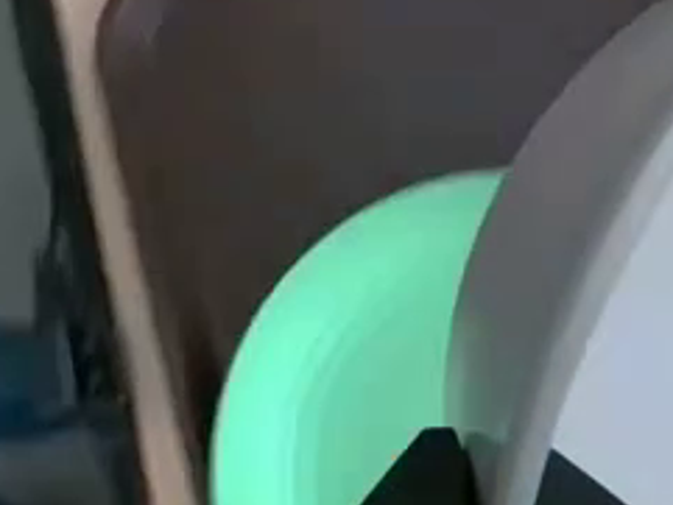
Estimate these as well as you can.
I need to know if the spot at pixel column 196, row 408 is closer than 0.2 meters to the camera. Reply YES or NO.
NO.

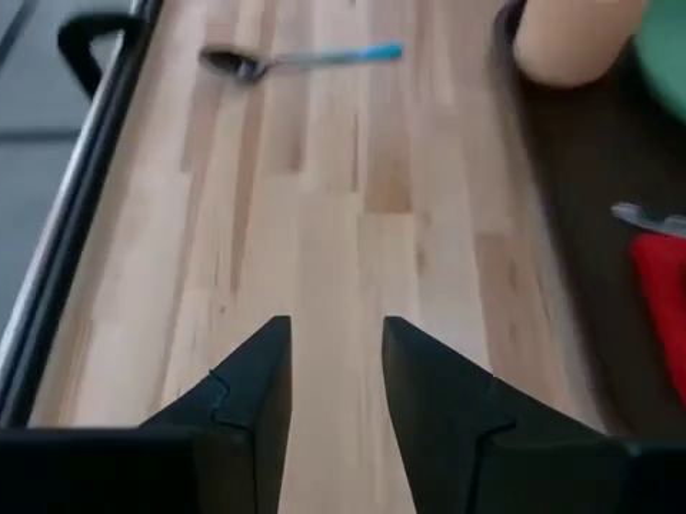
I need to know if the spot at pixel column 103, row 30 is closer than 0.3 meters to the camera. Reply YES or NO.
NO.

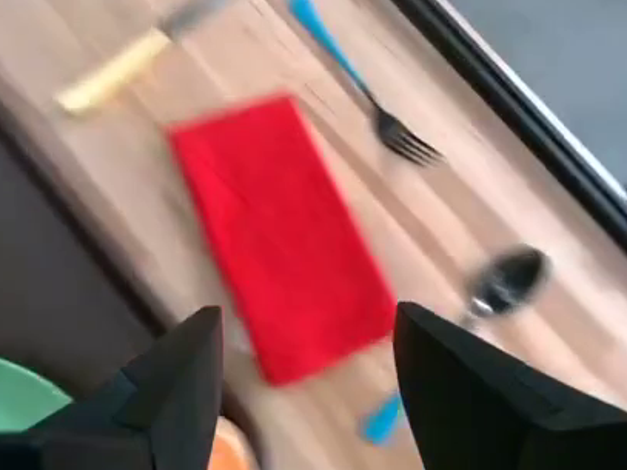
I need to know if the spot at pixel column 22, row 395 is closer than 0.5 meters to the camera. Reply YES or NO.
YES.

